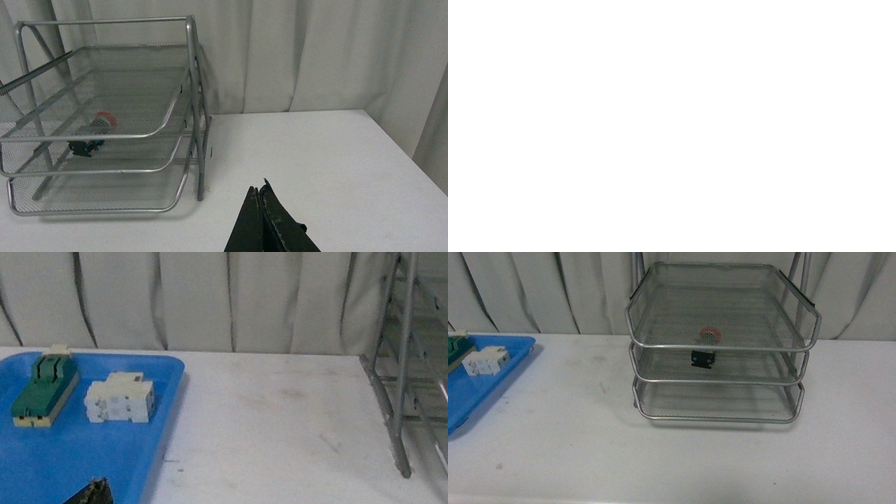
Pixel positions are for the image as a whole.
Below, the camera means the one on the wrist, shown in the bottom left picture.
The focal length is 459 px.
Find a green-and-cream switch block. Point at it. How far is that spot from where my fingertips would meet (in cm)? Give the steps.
Where the fingertips would meet: pixel (288, 485), depth ≈ 10.2 cm
Green-and-cream switch block: pixel (43, 388), depth ≈ 57.7 cm
Ahead = object depth − fingertip depth = 57.7 − 10.2 = 47.5 cm
Right of the fingertips ≈ -26.9 cm
Down from the fingertips ≈ -2.2 cm
Total distance = √(ahead² + right² + down²) = √(47.5² + (-26.9)² + (-2.2)²) = 54.6 cm
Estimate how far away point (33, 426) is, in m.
0.556
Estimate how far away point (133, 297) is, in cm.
69.2
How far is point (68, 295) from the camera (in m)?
0.695
